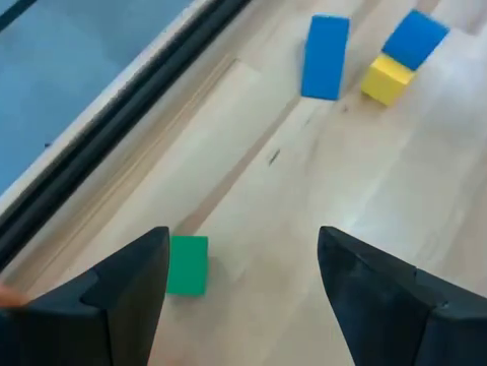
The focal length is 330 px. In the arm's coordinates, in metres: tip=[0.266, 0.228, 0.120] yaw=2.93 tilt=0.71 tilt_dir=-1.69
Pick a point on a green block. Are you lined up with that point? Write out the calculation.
Green block: pixel (188, 265)
Spot straight below the gripper: (248, 278)
Offset right in the image ≈ -0.038 m
Offset up in the image ≈ 0.006 m
Image right, in the arm's axes = (cos(yaw), sin(yaw)) = (cos(2.93), sin(2.93)) = (-0.978, 0.210)
Image up, in the arm's axes = (-sin(yaw), cos(yaw)) = (-0.210, -0.978)
Move = offset right * image right + offset up * image up = -0.038 * (-0.978, 0.210) + 0.006 * (-0.210, -0.978) = (0.036, -0.014) m
Goal = tip + move = (0.266, 0.228) + (0.036, -0.014) = (0.302, 0.214) m
Distance to move = sqrt(0.036^2 + (-0.014)^2) = 0.039 m
Lined up (within 0.02 m)? 0.039 >= 0.02, so no
